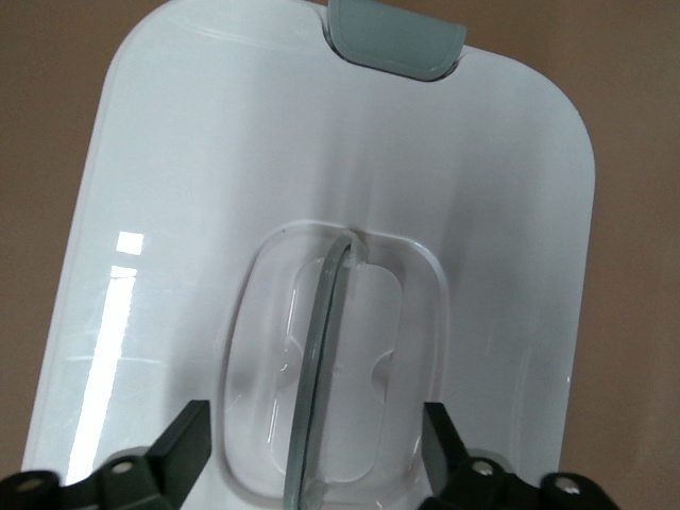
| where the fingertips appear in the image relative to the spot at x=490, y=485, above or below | Above. |
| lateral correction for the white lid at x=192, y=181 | Left. |
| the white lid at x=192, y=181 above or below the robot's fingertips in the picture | Above. |
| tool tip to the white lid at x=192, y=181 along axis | 0.6in. |
